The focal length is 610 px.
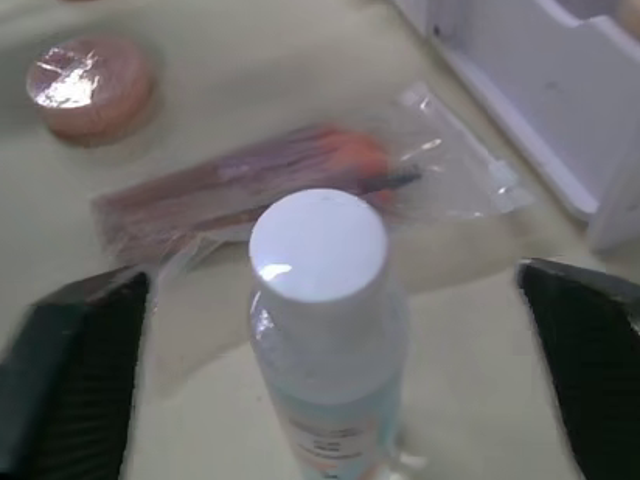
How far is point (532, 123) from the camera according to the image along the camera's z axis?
22.3 centimetres

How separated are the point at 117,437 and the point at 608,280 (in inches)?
2.87

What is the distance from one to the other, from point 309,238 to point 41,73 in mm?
228

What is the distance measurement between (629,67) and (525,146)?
0.057 metres

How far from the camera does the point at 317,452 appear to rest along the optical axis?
0.136 meters

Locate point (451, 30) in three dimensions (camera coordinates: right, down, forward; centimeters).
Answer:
(5.5, -8.7, 25.4)

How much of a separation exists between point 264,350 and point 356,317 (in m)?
0.022

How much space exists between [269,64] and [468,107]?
3.66 inches

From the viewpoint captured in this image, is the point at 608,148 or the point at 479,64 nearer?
the point at 608,148

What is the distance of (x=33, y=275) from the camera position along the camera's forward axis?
0.725 feet

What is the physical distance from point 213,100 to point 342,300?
0.199m

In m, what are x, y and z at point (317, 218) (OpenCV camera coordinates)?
(0.000, -0.004, 0.099)

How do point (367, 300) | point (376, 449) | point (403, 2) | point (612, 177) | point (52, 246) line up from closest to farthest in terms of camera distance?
point (367, 300)
point (376, 449)
point (612, 177)
point (52, 246)
point (403, 2)

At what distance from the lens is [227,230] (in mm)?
225

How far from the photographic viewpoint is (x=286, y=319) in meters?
0.097

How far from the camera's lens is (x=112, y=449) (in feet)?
0.263

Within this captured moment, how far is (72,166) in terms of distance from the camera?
0.831 ft

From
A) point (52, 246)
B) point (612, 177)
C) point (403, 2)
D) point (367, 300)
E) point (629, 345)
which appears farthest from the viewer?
point (403, 2)

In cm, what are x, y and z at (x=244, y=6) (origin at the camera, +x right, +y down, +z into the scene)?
(-3.9, -12.0, 30.8)

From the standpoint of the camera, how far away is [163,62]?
28.9 cm

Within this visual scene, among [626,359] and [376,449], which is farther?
[376,449]

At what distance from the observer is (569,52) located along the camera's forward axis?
19.1cm

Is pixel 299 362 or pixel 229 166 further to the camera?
pixel 229 166
